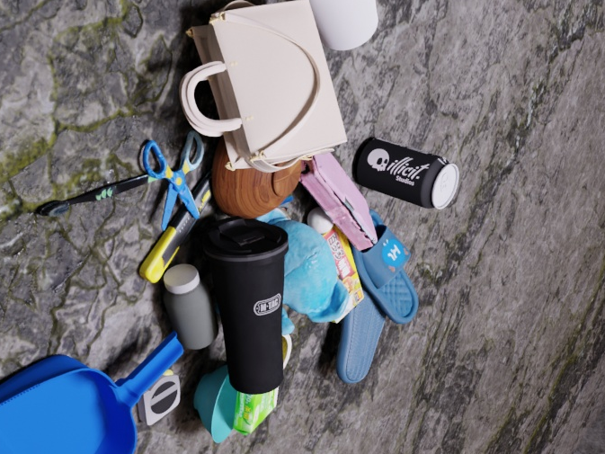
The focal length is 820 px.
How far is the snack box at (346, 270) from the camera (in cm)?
129.4
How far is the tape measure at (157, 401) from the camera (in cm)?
110.0
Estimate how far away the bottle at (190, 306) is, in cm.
105.2
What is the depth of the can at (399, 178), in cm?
126.4
